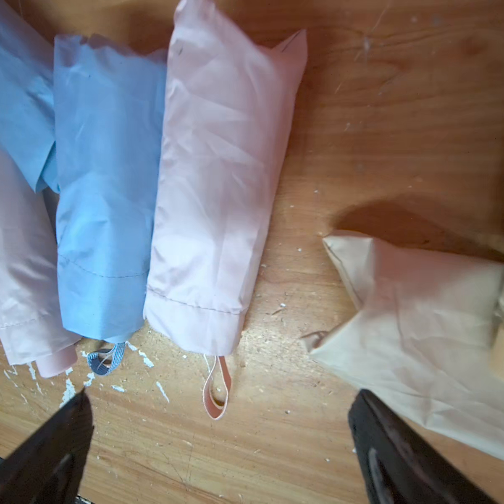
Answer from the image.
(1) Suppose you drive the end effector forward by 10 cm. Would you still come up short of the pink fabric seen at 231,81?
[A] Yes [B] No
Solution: B
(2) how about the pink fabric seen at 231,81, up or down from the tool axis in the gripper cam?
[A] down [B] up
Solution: B
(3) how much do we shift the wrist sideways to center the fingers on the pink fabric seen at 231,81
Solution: right by 0.2 cm
